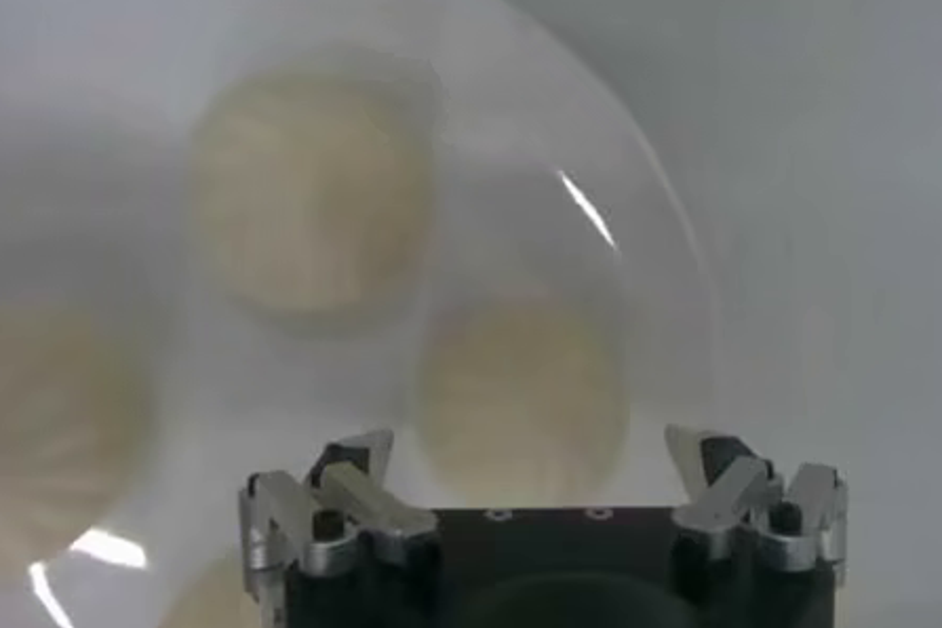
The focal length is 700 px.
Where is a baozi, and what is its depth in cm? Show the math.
Location: (521, 393)
Endpoints: (419, 407), (627, 397)
Span in the image = sqrt((627 - 419)^2 + (407 - 397)^2) = 208 px
Actual span ≈ 8.4 cm
Depth = focal length * actual span / span in the image = 700 * 8.4 / 208 = 28.3 cm
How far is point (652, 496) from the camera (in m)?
0.28
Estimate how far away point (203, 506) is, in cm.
23.2
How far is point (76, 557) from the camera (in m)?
0.22
